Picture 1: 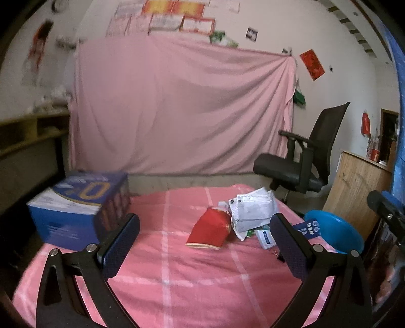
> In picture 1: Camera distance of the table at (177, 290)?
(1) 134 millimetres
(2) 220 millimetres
1
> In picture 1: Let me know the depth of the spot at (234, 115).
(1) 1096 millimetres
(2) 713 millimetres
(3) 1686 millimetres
1
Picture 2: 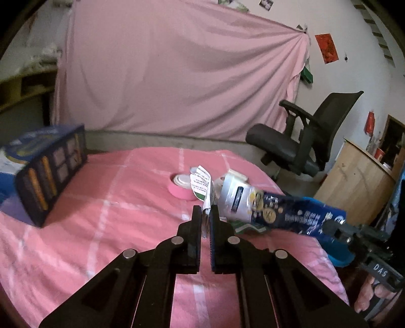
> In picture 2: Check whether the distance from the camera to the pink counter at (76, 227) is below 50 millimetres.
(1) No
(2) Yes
1
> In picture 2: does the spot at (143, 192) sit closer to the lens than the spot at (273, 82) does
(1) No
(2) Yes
2
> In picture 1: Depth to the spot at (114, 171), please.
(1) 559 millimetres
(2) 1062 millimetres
2
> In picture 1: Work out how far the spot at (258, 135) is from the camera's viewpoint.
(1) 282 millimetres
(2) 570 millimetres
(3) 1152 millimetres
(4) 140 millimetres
3
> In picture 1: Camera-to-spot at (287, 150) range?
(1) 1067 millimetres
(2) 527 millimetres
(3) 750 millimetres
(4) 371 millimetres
1
